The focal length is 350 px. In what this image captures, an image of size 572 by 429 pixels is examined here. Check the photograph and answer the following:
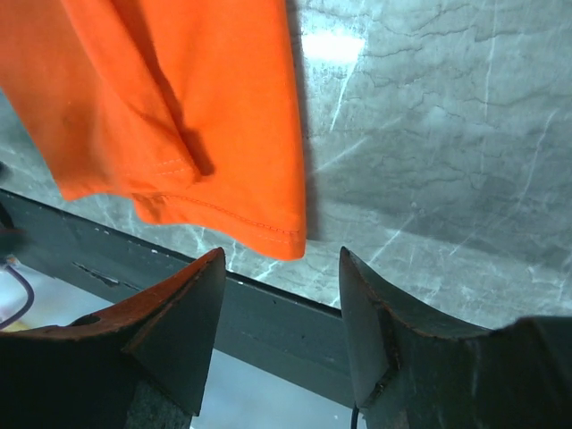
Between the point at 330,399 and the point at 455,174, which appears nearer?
the point at 455,174

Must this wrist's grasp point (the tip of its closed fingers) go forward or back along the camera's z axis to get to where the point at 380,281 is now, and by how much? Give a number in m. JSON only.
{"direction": "back", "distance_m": 0.046}

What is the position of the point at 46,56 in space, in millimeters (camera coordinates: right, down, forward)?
(-130, -82, 183)

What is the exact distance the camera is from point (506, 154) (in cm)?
12.0

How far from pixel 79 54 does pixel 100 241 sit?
0.591 ft

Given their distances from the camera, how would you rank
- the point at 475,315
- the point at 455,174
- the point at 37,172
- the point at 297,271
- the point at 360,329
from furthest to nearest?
the point at 37,172, the point at 297,271, the point at 475,315, the point at 455,174, the point at 360,329

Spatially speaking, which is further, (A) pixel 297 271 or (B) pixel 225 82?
(A) pixel 297 271

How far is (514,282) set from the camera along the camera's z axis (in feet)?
0.49

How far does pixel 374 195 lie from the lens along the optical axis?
0.505ft

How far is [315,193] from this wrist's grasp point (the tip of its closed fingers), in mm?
37

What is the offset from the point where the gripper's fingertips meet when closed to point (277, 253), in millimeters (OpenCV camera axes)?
(-3, 3, 34)

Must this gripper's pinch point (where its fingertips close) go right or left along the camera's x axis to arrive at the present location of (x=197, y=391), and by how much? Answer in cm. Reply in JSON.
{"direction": "left", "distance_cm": 2.3}

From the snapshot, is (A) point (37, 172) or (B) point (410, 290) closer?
(B) point (410, 290)

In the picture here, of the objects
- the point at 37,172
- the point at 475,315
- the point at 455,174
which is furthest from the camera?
the point at 37,172

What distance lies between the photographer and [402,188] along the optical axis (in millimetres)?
146

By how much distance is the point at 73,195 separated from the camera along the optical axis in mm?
230

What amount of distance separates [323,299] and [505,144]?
13.7 cm

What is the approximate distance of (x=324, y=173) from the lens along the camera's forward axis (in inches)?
6.24

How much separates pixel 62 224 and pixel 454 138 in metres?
0.34

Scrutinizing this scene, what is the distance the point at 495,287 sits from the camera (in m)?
0.16

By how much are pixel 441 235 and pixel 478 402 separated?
11.9cm

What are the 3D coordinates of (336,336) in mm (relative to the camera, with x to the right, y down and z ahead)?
(29, 82, 234)

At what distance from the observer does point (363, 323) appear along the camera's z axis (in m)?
0.09

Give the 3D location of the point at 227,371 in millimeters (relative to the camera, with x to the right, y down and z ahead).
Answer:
(-69, 166, 366)

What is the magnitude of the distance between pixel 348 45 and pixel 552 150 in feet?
0.25

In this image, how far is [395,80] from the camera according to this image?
0.396ft

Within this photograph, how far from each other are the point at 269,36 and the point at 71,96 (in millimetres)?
131
